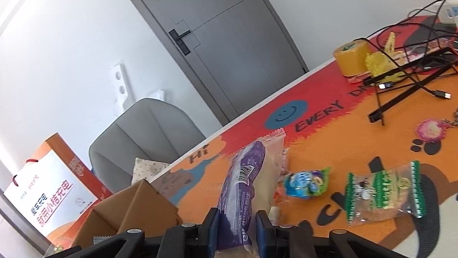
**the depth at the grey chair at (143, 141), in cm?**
About 101.6 cm.

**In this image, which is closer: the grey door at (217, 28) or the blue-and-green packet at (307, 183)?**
The blue-and-green packet.

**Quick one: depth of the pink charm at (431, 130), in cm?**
About 22.8 cm.

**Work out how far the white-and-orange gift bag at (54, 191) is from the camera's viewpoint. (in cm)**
About 45.8 cm.

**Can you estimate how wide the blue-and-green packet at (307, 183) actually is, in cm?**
About 3.1 cm.

